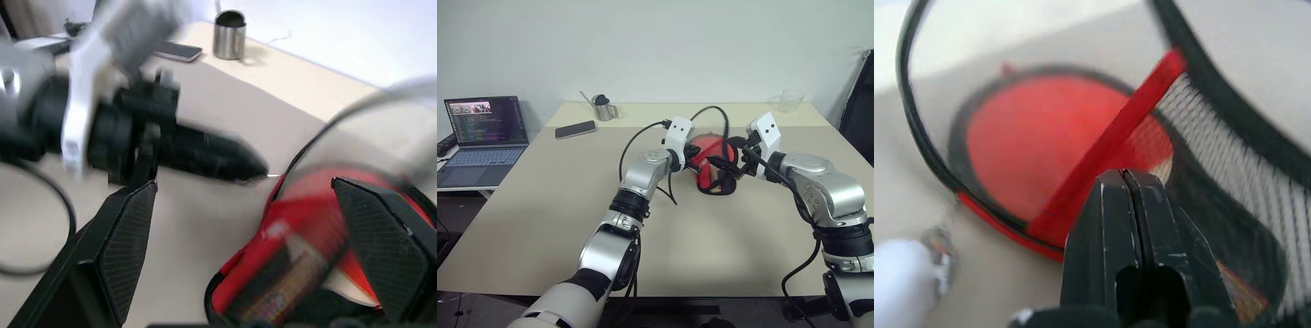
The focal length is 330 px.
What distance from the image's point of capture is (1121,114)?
121 millimetres

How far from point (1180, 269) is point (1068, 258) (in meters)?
0.023

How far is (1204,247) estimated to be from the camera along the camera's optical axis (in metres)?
0.064

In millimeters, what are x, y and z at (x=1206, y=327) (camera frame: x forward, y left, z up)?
(51, -18, -25)

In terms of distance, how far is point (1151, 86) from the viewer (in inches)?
4.53

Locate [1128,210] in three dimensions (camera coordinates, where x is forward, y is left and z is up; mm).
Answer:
(69, -8, -10)

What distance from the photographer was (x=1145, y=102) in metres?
0.117

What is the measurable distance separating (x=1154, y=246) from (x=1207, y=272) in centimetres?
1.1

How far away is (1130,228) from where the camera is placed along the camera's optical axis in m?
0.065

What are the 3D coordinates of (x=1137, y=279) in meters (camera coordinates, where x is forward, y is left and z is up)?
(0.061, -0.008, -0.022)

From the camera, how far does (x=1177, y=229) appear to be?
0.218ft

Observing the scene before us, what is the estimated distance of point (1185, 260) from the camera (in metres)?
0.061

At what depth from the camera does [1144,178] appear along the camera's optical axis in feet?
0.260

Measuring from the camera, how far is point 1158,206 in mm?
71
